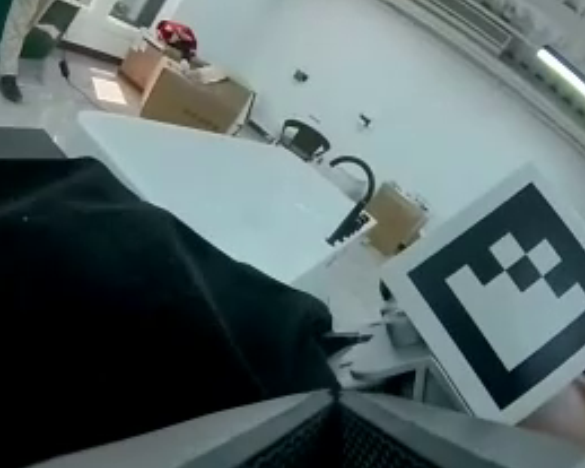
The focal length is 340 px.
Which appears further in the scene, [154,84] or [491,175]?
[491,175]

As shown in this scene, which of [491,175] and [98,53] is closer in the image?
[98,53]

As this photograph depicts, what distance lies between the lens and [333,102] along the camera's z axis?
4649 mm

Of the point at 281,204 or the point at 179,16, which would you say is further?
the point at 179,16

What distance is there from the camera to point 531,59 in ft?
11.18

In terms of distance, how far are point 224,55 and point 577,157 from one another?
16.941 feet

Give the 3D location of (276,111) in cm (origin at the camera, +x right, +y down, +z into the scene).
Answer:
(-25.8, -184.2, 497.6)

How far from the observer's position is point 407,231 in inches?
150.87

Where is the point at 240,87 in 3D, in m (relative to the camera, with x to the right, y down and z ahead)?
(-0.481, -1.312, 2.910)

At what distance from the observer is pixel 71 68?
2640 millimetres

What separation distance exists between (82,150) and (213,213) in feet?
1.29

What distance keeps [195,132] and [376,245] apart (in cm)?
301.7

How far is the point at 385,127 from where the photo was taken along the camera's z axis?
443.5 centimetres

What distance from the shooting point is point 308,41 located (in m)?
4.61

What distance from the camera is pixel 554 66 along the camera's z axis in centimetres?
247.3

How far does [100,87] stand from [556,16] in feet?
13.36

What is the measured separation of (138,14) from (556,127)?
545.6 centimetres

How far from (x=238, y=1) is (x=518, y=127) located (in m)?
4.17

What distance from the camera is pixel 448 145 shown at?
4151mm

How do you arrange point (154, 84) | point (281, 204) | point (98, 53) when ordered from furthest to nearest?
point (98, 53), point (154, 84), point (281, 204)

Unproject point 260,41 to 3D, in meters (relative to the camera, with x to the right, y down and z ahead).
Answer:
(-0.537, -2.975, 4.879)

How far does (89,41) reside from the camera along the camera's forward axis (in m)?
3.12

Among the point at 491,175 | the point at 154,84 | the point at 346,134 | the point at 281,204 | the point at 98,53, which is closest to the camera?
the point at 281,204
